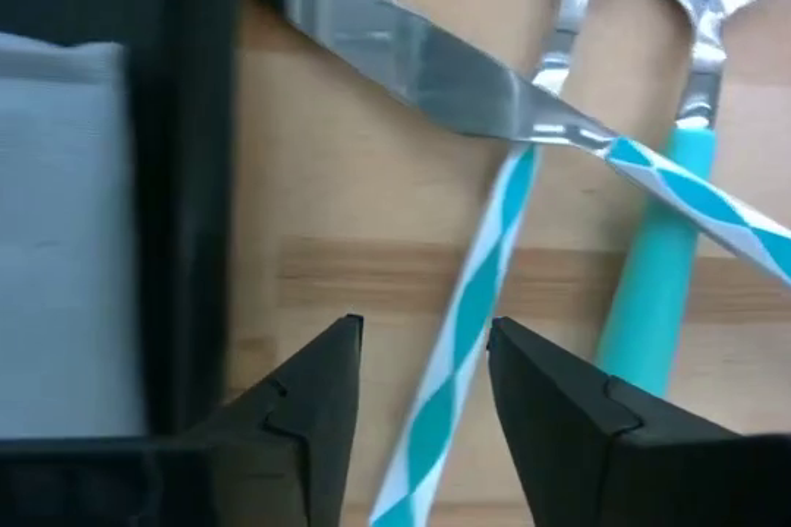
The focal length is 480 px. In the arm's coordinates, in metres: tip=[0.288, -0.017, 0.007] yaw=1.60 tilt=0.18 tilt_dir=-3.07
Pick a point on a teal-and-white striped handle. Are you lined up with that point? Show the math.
Teal-and-white striped handle: pixel (478, 299)
Spot straight below the gripper: (429, 317)
Error right in the image ≈ 0.012 m
Error up in the image ≈ 0.007 m
Image right, in the arm's axes = (cos(yaw), sin(yaw)) = (cos(1.60), sin(1.60)) = (-0.029, 1.000)
Image up, in the arm's axes = (-sin(yaw), cos(yaw)) = (-1.000, -0.029)
Move = error right * image right + error up * image up = 0.012 * (-0.029, 1.000) + 0.007 * (-1.000, -0.029) = (-0.007, 0.012) m
New position = tip + move = (0.288, -0.017) + (-0.007, 0.012) = (0.281, -0.005) m
Length of the move = sqrt((-0.007)^2 + 0.012^2) = 0.014 m
Lined up (within 0.02 m)? 0.014 < 0.02, so yes
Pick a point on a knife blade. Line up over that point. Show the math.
Knife blade: pixel (407, 59)
Spot straight below the gripper: (429, 317)
Error right in the image ≈ -0.006 m
Error up in the image ≈ 0.065 m
Image right, in the arm's axes = (cos(yaw), sin(yaw)) = (cos(1.60), sin(1.60)) = (-0.029, 1.000)
Image up, in the arm's axes = (-sin(yaw), cos(yaw)) = (-1.000, -0.029)
Move = error right * image right + error up * image up = -0.006 * (-0.029, 1.000) + 0.065 * (-1.000, -0.029) = (-0.065, -0.008) m
New position = tip + move = (0.288, -0.017) + (-0.065, -0.008) = (0.223, -0.025) m
Length of the move = sqrt((-0.065)^2 + (-0.008)^2) = 0.065 m
Lined up already (within 0.02 m)? 0.065 >= 0.02, so no
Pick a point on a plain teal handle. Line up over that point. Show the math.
Plain teal handle: pixel (651, 293)
Spot straight below the gripper: (429, 317)
Error right in the image ≈ 0.050 m
Error up in the image ≈ 0.012 m
Image right, in the arm's axes = (cos(yaw), sin(yaw)) = (cos(1.60), sin(1.60)) = (-0.029, 1.000)
Image up, in the arm's axes = (-sin(yaw), cos(yaw)) = (-1.000, -0.029)
Move = error right * image right + error up * image up = 0.050 * (-0.029, 1.000) + 0.012 * (-1.000, -0.029) = (-0.013, 0.050) m
New position = tip + move = (0.288, -0.017) + (-0.013, 0.050) = (0.275, 0.033) m
Length of the move = sqrt((-0.013)^2 + 0.050^2) = 0.052 m
Lined up already (within 0.02 m)? 0.052 >= 0.02, so no
